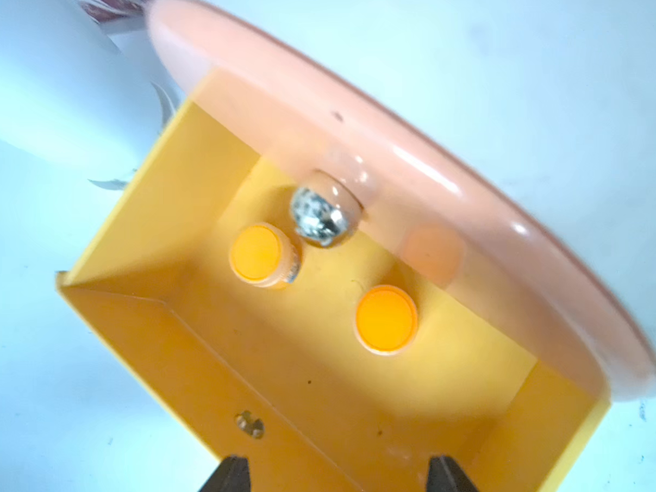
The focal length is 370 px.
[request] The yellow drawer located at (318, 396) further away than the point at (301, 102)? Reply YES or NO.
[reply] YES
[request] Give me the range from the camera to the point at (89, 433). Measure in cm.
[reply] It's 35.4 centimeters away.
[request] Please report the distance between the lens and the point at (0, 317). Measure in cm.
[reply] 40.5 centimeters.
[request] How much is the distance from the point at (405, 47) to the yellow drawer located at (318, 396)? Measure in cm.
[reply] Somewhere around 18.6 centimeters.
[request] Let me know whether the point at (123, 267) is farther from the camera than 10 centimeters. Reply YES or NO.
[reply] YES
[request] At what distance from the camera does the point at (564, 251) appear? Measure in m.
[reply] The camera is 0.069 meters from the point at (564, 251).
